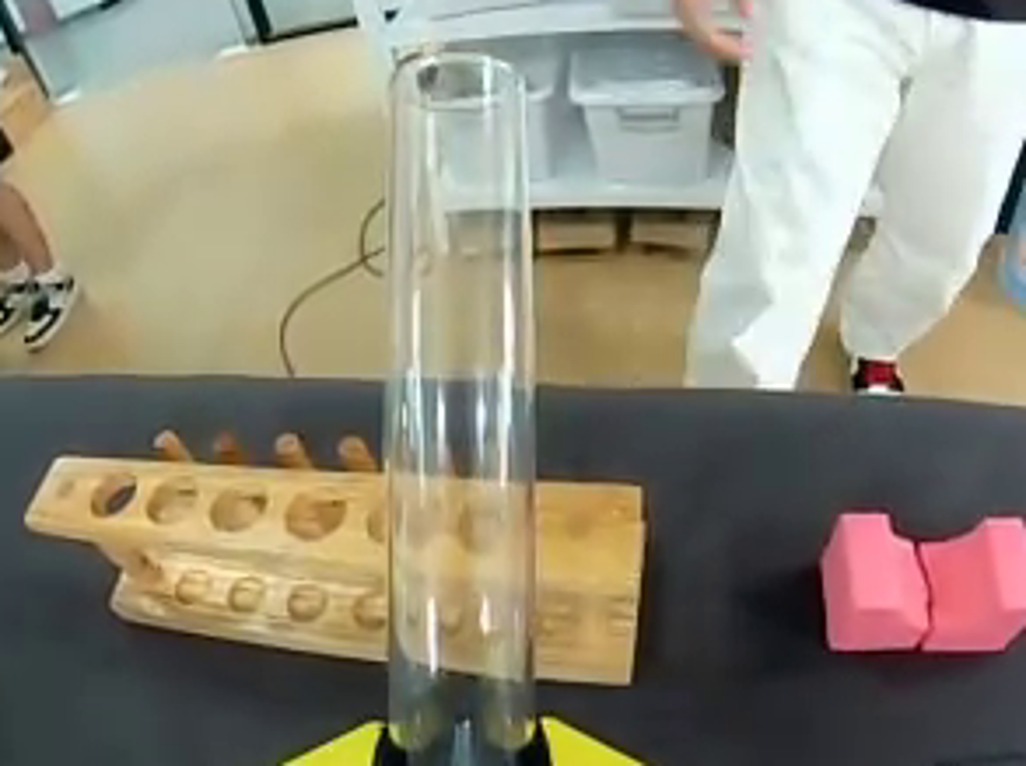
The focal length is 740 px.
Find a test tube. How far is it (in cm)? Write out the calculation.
Location: (463, 320)
Endpoints: (390, 622), (530, 622)
Apparent size = 530 − 390 = 140 px
Physical size ≈ 2.0 cm
Distance = focal length × physical size ÷ apparent size = 740 × 2.0 ÷ 140 = 10.6 cm
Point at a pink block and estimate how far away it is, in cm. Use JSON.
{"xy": [873, 582], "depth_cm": 24.2}
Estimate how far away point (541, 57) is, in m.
1.468
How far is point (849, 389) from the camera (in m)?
1.267
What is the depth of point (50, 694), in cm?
30.6
